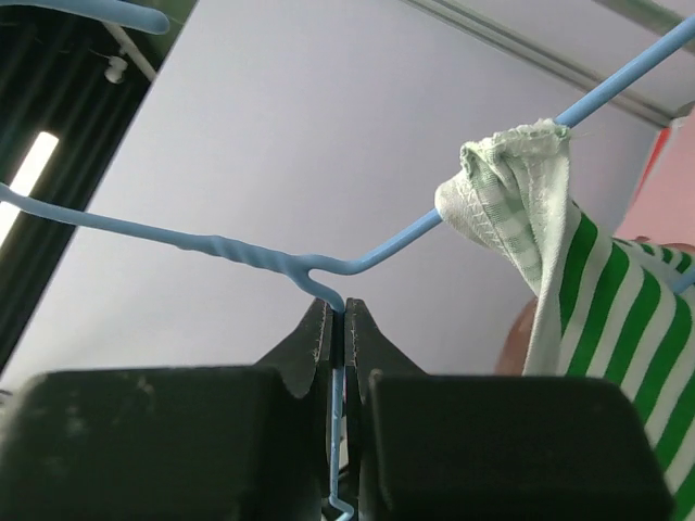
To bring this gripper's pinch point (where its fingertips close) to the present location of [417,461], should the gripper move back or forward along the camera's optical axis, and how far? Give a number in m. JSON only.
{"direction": "back", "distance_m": 0.116}

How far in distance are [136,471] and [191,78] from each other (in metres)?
0.893

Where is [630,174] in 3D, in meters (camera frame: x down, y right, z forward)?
(-0.175, 0.572, 0.855)

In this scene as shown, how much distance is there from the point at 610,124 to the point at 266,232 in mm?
728

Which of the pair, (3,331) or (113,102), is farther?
(113,102)

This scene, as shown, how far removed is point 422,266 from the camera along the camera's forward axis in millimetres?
811

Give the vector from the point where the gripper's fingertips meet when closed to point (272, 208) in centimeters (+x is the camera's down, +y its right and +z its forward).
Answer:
(-11.3, -14.1, 64.5)

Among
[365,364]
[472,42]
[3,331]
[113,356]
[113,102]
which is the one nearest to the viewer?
[365,364]

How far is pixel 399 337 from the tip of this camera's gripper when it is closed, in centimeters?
66.9

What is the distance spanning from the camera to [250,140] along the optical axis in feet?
2.620

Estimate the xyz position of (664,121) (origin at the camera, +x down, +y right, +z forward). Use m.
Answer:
(-0.276, 0.624, 0.833)

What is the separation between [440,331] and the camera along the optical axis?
0.806 m

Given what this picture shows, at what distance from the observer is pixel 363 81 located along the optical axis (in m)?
0.822

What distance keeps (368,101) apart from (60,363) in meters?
0.742

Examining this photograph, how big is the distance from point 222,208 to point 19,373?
46.0cm

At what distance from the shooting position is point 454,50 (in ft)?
2.763

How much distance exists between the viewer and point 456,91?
0.837 meters

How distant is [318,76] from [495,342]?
24.19 inches

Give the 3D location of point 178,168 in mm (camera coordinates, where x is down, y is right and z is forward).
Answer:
(-170, -316, 785)

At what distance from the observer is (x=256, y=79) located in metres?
0.806

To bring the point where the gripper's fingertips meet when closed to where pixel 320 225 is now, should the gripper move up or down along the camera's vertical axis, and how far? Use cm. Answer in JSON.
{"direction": "up", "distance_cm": 8.3}

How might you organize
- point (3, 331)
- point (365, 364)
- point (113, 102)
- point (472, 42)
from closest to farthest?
point (365, 364) < point (472, 42) < point (3, 331) < point (113, 102)

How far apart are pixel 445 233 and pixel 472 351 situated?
0.754ft

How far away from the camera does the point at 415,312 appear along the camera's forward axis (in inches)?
31.67

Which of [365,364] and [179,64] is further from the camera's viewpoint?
[179,64]

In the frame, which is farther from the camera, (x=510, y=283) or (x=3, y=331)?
(x=3, y=331)

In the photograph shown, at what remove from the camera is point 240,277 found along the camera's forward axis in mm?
780
